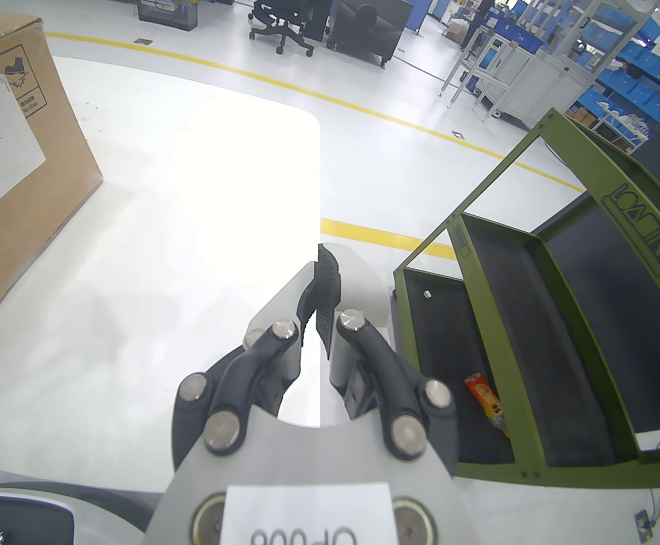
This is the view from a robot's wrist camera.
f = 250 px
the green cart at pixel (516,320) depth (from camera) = 629 mm
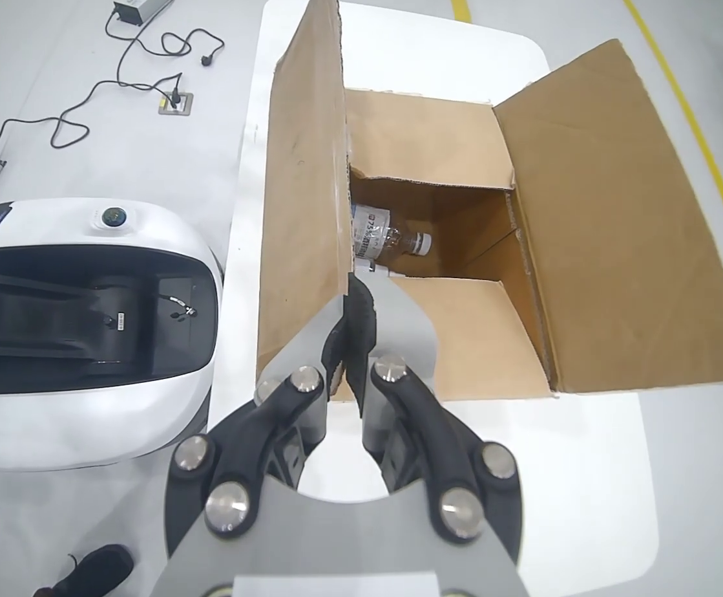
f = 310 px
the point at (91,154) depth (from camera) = 973 mm
